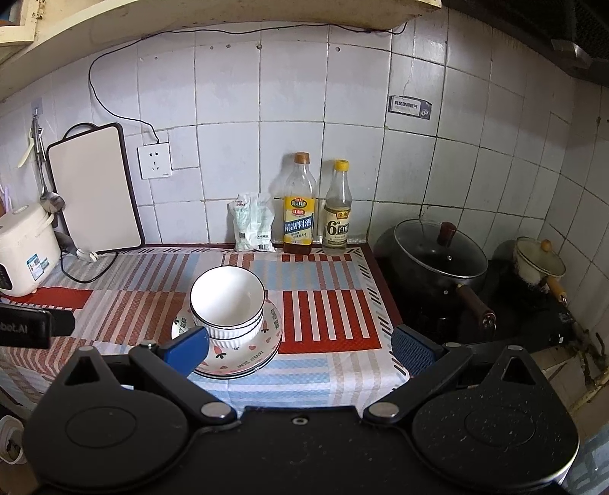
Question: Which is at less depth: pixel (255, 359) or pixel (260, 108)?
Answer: pixel (255, 359)

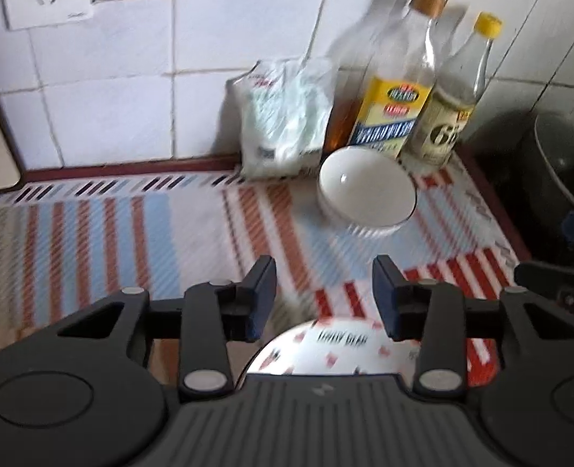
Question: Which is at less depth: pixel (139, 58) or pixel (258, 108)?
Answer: pixel (139, 58)

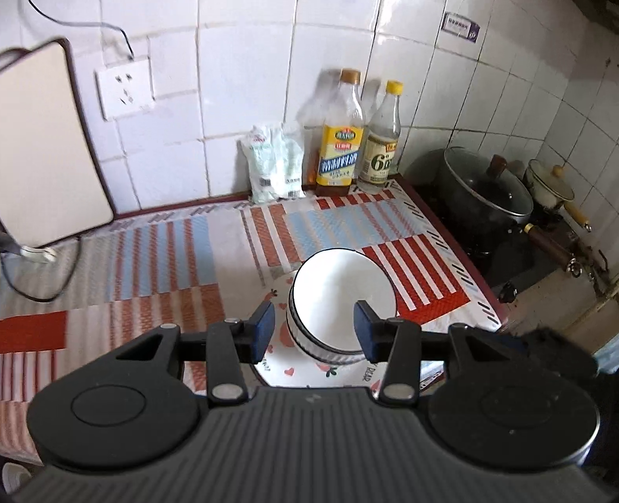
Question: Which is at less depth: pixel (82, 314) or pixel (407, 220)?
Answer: pixel (82, 314)

